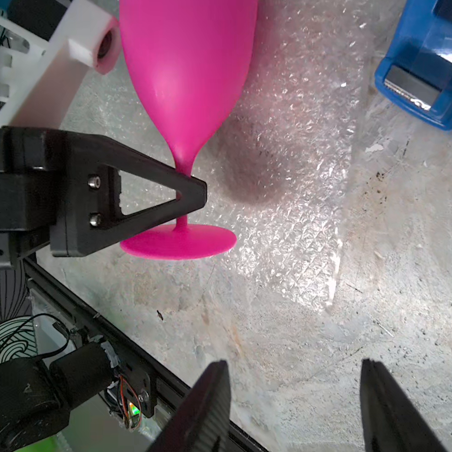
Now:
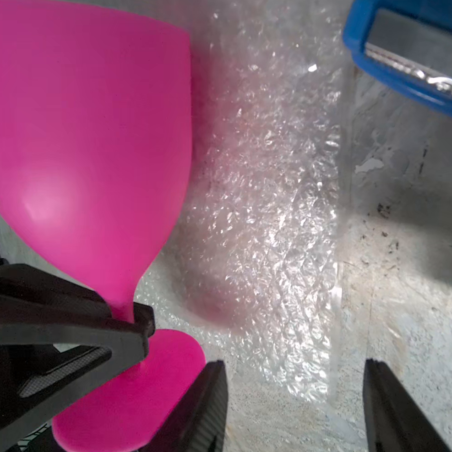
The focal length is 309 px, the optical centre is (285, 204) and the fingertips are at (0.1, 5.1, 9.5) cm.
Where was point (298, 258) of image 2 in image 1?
[318, 204]
